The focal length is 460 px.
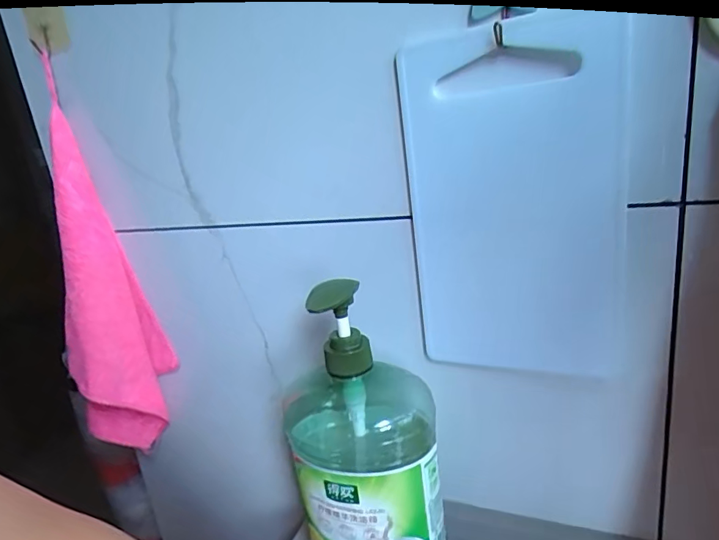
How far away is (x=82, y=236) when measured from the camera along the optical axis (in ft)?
1.596

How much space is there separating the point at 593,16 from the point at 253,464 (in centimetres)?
54.8

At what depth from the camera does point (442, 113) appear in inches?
14.46

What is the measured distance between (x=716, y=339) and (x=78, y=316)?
560mm

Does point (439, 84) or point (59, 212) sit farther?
point (59, 212)

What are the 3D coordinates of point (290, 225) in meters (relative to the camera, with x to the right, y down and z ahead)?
(-0.064, -0.041, 0.425)

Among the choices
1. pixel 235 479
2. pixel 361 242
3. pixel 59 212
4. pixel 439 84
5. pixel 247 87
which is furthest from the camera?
pixel 235 479

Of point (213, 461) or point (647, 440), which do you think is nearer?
point (647, 440)

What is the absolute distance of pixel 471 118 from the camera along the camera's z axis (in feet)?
1.205

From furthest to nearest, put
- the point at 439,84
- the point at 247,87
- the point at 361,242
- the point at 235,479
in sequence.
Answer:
the point at 235,479, the point at 361,242, the point at 247,87, the point at 439,84

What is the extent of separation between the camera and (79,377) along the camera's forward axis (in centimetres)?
49.0

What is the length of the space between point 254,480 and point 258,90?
44.4cm

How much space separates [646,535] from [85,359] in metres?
0.550

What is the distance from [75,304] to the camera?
0.485 metres

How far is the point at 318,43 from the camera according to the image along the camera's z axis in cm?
23.1

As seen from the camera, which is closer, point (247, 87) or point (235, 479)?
point (247, 87)

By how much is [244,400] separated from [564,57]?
461 mm

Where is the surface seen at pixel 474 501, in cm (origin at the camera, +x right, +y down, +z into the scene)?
(10.9, 21.8, 43.6)

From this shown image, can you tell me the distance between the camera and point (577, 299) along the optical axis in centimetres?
47.2

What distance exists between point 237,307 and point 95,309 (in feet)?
0.506

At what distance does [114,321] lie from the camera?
0.515 metres

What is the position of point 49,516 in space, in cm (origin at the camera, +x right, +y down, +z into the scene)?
(-17.4, 13.8, 25.9)

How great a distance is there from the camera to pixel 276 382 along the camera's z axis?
1.605 feet
